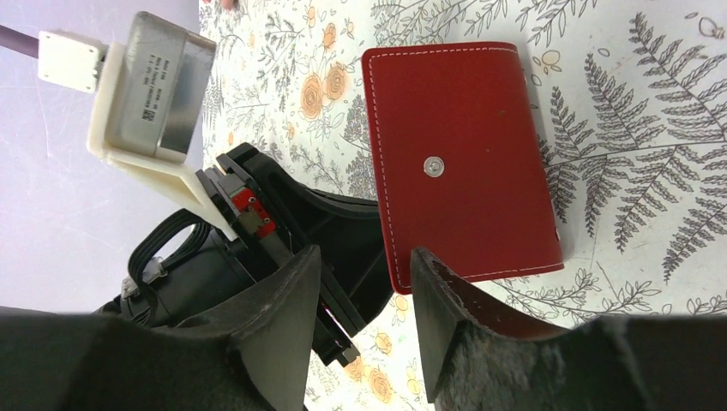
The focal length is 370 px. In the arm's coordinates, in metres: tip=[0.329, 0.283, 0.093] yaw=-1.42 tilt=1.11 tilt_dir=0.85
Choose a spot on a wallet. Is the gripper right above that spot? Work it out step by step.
Wallet: at (465, 209)
Where the gripper would land: (492, 231)
Error right in the picture ~ 0.016 m (measured parallel to the ground, though from here the point appears left of the landing spot)
Error up in the picture ~ 0.017 m
Picture right, in the arm's axes = (cos(yaw), sin(yaw)) = (cos(-1.42), sin(-1.42)) = (0.150, -0.989)
Picture up, in the arm's axes = (-sin(yaw), cos(yaw)) = (0.989, 0.150)
Move = error right * picture right + error up * picture up = 0.016 * (0.150, -0.989) + 0.017 * (0.989, 0.150) = (0.019, -0.013) m
Goal = tip + move = (0.329, 0.283) + (0.019, -0.013) = (0.348, 0.270) m
Length of the move = sqrt(0.019**2 + (-0.013)**2) = 0.023 m
Lined up (within 0.02 m)? 0.023 >= 0.02, so no
